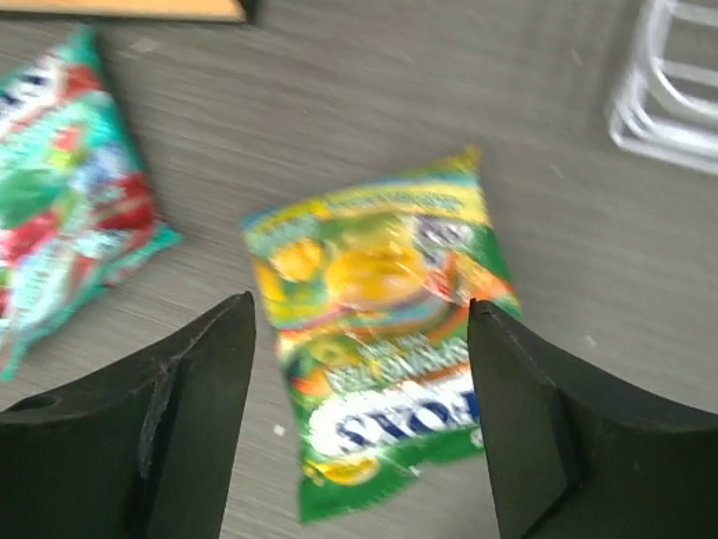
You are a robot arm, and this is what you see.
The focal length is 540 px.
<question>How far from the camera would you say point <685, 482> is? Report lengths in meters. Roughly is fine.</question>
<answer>0.05 m from the camera.</answer>
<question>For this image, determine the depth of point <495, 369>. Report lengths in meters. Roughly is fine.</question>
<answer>The camera is 0.12 m from point <495, 369>.</answer>
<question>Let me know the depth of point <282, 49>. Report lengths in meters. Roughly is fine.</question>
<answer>It's 0.31 m away.</answer>
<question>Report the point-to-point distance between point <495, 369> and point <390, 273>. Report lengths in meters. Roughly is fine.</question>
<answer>Approximately 0.15 m.</answer>
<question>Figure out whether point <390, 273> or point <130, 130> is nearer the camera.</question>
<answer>Point <390, 273> is in front.</answer>
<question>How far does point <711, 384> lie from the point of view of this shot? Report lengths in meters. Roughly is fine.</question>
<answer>Roughly 0.27 m.</answer>
